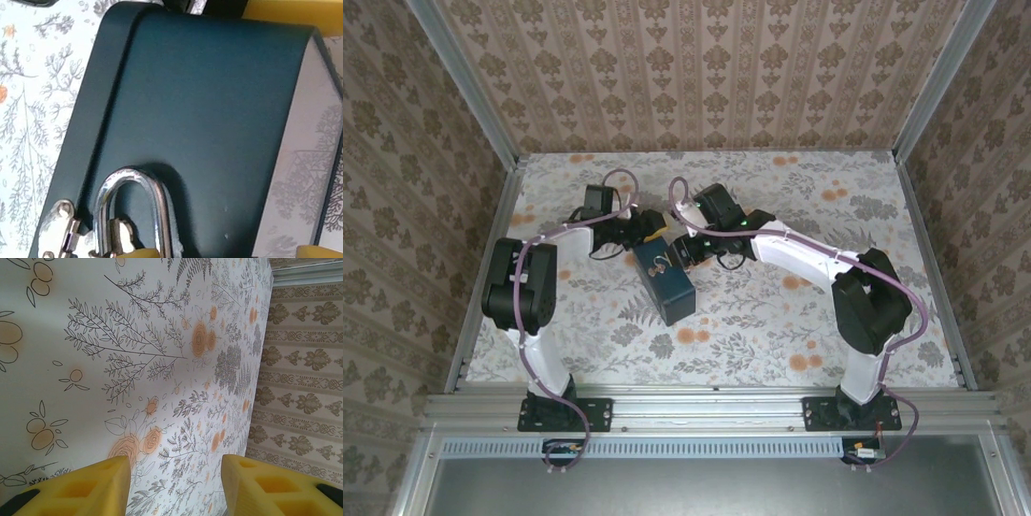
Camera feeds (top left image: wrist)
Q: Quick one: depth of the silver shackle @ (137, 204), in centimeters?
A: That's 12.4 cm.
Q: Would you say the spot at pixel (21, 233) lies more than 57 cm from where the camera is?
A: no
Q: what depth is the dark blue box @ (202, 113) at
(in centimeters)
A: Roughly 11.5 cm.
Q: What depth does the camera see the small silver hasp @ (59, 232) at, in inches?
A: Roughly 5.1 in.
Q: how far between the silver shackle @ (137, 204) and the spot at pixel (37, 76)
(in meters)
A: Close to 0.275 m.
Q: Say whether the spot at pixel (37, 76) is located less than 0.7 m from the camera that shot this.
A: yes
